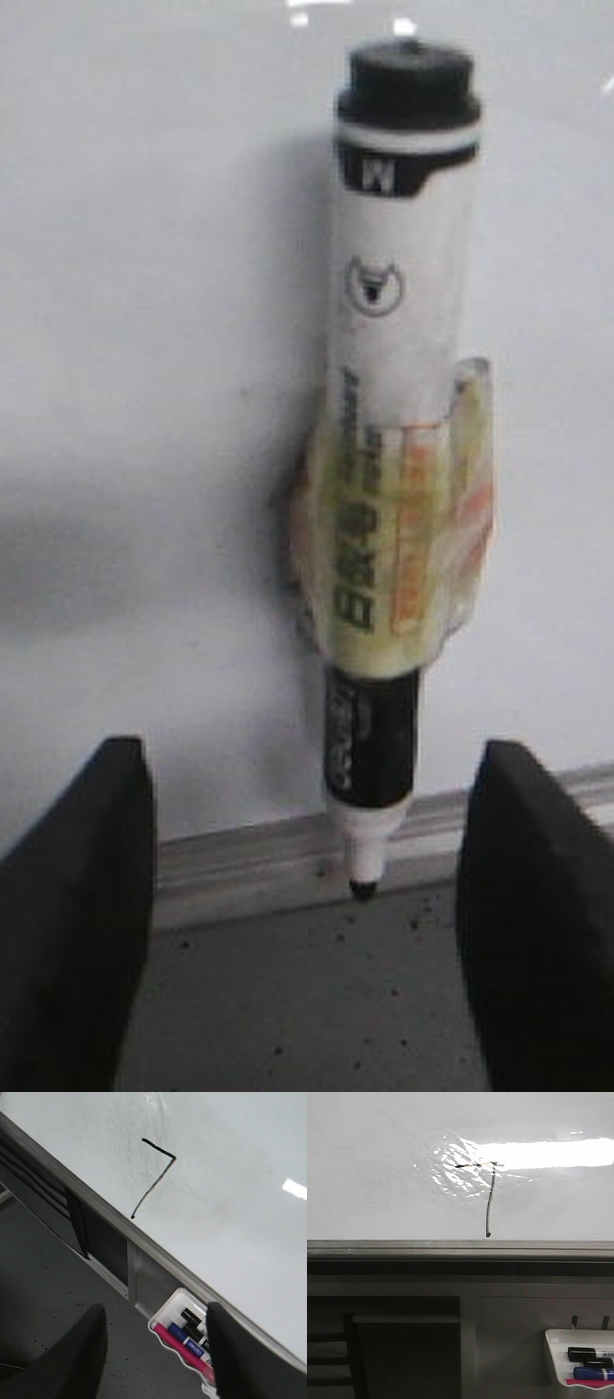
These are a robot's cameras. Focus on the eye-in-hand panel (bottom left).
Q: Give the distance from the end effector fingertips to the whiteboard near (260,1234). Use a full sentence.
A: The whiteboard near (260,1234) lies roughly 211mm from the fingertips.
